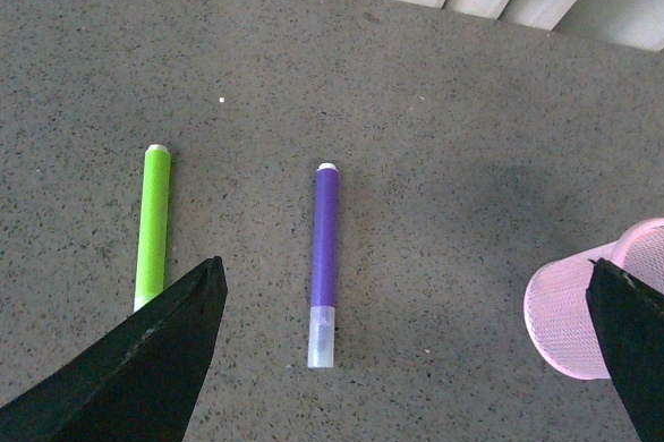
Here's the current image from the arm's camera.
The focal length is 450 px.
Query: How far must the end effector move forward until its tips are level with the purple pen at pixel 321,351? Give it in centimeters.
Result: 10.4 centimeters
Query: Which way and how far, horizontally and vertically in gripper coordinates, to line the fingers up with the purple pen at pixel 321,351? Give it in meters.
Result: 0.033 meters left; 0.151 meters down
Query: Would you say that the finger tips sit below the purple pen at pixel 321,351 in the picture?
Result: no
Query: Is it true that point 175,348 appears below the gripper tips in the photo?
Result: yes
